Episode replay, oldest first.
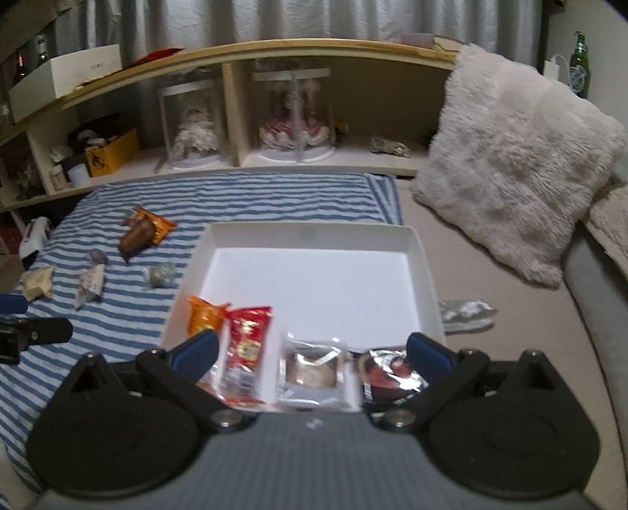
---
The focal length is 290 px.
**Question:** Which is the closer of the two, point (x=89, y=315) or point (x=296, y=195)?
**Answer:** Point (x=89, y=315).

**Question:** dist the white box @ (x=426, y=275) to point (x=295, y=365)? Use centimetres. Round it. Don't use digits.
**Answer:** Twenty centimetres.

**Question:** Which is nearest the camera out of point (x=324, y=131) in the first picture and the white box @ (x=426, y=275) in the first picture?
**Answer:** The white box @ (x=426, y=275) in the first picture.

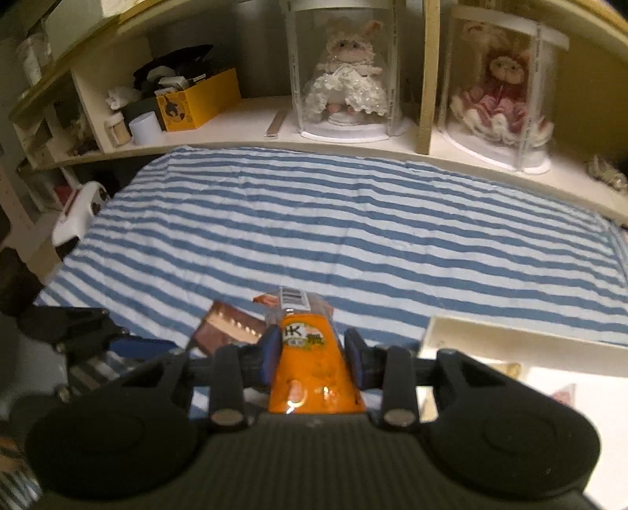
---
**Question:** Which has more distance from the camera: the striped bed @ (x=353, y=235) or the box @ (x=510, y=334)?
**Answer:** The striped bed.

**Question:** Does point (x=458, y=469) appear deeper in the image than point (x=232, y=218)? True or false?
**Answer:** False.

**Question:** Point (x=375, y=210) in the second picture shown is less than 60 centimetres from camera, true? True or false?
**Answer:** True.

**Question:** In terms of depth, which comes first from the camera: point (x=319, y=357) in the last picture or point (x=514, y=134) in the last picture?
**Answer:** Point (x=319, y=357) in the last picture.

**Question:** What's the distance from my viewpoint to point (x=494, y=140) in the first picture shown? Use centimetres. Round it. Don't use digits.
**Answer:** Thirty-eight centimetres.

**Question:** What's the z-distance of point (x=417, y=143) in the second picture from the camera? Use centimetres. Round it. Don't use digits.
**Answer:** Thirty-five centimetres.

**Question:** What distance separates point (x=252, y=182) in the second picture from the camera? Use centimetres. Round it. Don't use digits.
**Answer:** Thirty-five centimetres.

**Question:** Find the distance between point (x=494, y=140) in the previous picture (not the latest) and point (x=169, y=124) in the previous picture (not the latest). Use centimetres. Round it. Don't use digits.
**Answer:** Sixty-nine centimetres.

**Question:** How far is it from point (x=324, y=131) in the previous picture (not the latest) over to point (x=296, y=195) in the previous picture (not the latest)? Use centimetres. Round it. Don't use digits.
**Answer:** Twenty-one centimetres.

